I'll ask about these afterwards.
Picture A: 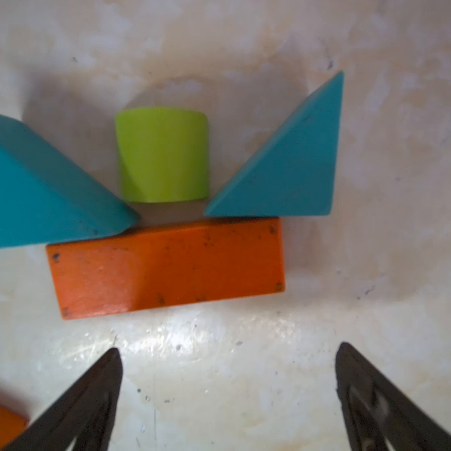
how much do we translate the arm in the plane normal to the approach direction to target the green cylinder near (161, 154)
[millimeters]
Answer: left 22 mm / up 68 mm
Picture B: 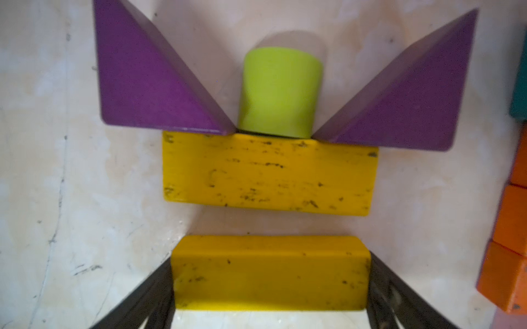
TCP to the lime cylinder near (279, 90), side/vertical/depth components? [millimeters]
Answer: right 5 mm / up 79 mm / forward 12 mm
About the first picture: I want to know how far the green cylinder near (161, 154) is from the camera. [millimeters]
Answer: 89 mm
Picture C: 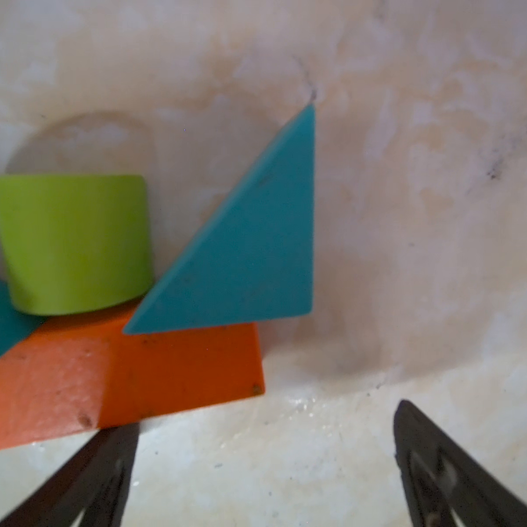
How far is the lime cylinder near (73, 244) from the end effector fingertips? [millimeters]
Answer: 75 mm
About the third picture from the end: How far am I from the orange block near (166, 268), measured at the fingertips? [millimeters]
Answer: 41 mm
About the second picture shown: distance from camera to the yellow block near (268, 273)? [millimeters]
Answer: 82 mm
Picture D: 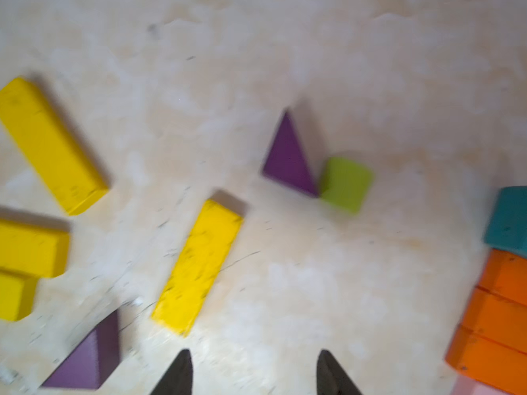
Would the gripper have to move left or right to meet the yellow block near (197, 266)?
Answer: left
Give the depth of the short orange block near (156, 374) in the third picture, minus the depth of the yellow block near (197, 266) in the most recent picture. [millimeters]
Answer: -109 mm
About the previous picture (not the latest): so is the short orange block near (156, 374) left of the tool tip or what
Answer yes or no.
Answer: yes
